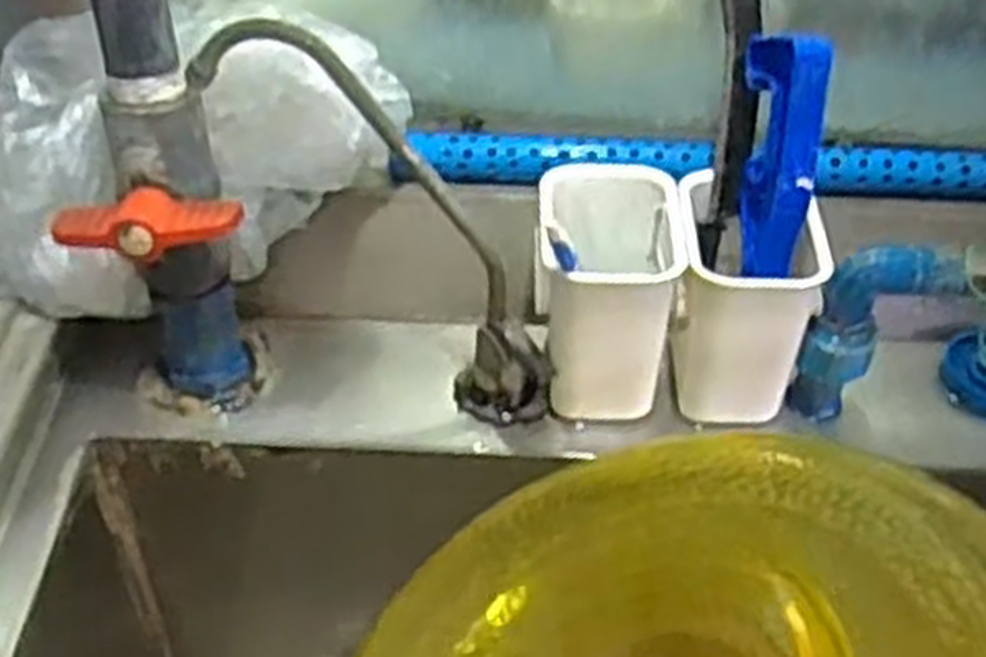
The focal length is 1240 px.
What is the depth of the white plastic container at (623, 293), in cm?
65.4
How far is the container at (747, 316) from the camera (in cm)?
65.7
